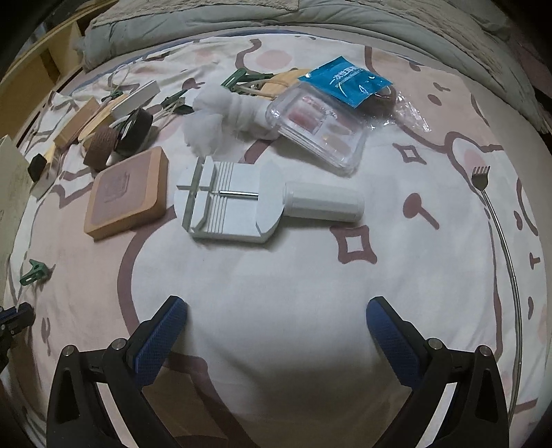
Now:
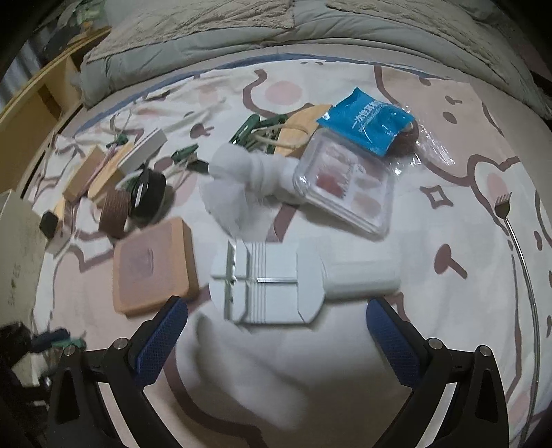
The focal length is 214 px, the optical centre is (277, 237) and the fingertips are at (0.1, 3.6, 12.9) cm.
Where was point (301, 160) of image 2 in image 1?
[275, 99]
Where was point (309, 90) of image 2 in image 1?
[299, 59]
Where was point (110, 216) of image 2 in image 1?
[97, 147]
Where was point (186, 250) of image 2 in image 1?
[161, 174]
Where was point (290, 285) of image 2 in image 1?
[251, 199]
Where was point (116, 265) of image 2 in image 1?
[93, 191]
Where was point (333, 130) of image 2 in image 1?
[312, 85]
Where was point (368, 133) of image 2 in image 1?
[343, 89]
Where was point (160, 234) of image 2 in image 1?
[139, 160]
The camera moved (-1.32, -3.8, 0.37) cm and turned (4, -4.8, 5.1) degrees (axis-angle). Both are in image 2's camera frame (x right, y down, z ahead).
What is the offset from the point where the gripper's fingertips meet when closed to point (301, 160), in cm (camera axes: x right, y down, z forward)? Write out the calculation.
Same point in image 1: (275, 99)
Lens distortion: too large to triangulate
Estimated depth: about 13.5 cm
Right of the camera: about 1.6 cm
Down from the camera: about -5.1 cm
Offset = (right, down, depth) - fingertips = (1.6, -5.1, 13.5) - (0.1, 3.6, 12.9) = (1.5, -8.7, 0.6) cm
Would the fingertips close on that exact spot? no
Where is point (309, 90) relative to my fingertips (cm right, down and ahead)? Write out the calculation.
Same point in image 1: (299, 59)
Lens distortion: too large to triangulate
Estimated depth: about 20.2 cm
Right of the camera: about 3.7 cm
Down from the camera: about -17.0 cm
Offset = (right, down, depth) - fingertips = (3.7, -17.0, 20.2) - (0.1, 3.6, 12.9) = (3.6, -20.6, 7.3) cm
Would the fingertips close on that exact spot? no
